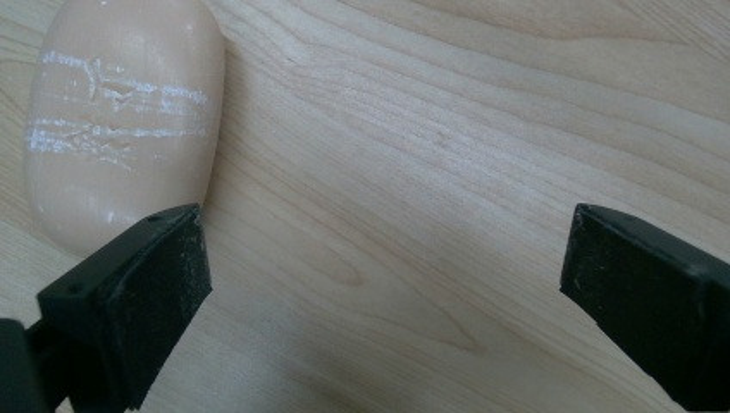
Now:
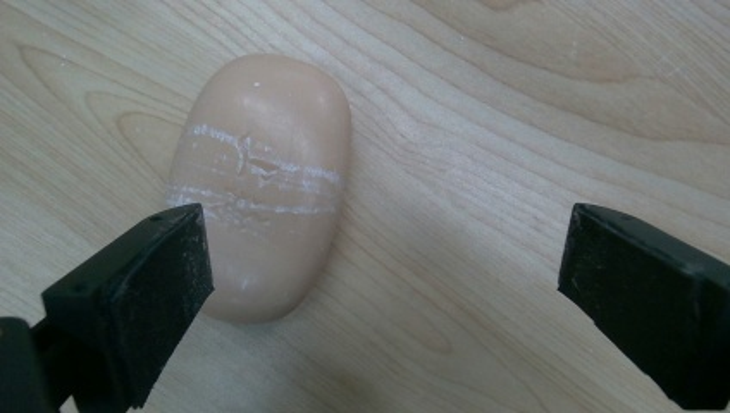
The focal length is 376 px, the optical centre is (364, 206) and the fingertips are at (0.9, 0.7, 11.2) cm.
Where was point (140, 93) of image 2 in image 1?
[9, 40]
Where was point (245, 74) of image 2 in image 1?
out of view
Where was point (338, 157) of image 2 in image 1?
[202, 76]
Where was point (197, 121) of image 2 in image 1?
[46, 49]
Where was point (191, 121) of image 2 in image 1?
[42, 51]
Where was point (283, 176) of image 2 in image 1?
[140, 97]
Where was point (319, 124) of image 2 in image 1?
[175, 40]
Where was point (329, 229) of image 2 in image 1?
[202, 154]
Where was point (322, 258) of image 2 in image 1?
[201, 188]
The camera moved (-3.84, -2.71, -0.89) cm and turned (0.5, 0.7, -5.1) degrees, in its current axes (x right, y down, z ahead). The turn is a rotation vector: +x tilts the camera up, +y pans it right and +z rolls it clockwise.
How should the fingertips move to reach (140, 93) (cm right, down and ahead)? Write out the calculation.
Match in image 1: (9, 40)
Lens distortion: small
Corrected for the turn = (9, 40) rotated by (-0.5, -0.7, 5.1) degrees = (18, 11)
Disparity in x = 18 - 140 = -122 px
Pixels from centre = 18 - 364 = -346 px
Depth = (focal length * move right - pixels from centre * move ahead) / disparity = (376 * (-3.84) - (-346) * (-0.89)) / (-122) = (-1443.84 - 307.94) / (-122) = -1751.78 / (-122) = 14.4 cm
Right of the camera = (x - centre x) * depth / focal length = (140 - 364) * 14.4 / 376 = -8.6 cm
Down from the camera = (y - centre y) * depth / focal length = (93 - 206) * 14.4 / 376 = -4.3 cm
From the fingertips = (right, down, depth) - fingertips = (-8.6, -4.3, 14.4) - (0.9, 0.7, 11.2) = (-9.5, -5.0, 3.2) cm
Between the fingers? no
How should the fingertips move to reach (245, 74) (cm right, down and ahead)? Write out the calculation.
Match in image 1: out of view, so can't triangulate
Depth by eye: about 12.0 cm
Right of the camera = (x - centre x) * depth / focal length = (245 - 364) * 12.0 / 376 = -3.8 cm
Down from the camera = (y - centre y) * depth / focal length = (74 - 206) * 12.0 / 376 = -4.2 cm
From the fingertips = (right, down, depth) - fingertips = (-3.8, -4.2, 12.0) - (0.9, 0.7, 11.2) = (-4.7, -4.9, 0.8) cm
Between the fingers? no
